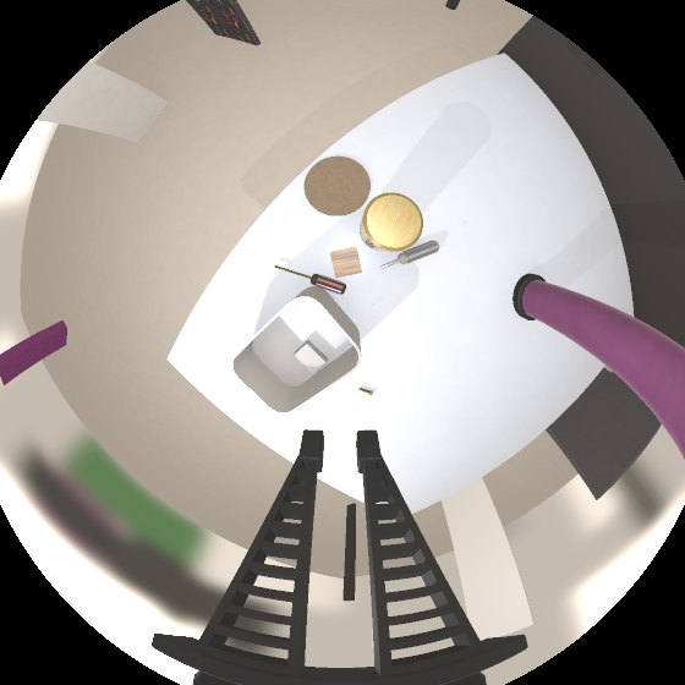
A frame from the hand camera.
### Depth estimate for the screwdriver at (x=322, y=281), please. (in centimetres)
34.9

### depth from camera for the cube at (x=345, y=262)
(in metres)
0.318

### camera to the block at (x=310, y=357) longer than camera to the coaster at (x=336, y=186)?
Yes.

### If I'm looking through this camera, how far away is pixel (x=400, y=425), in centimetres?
47.2

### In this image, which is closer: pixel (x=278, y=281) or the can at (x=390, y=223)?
can at (x=390, y=223)

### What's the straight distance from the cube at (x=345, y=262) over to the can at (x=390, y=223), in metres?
0.108

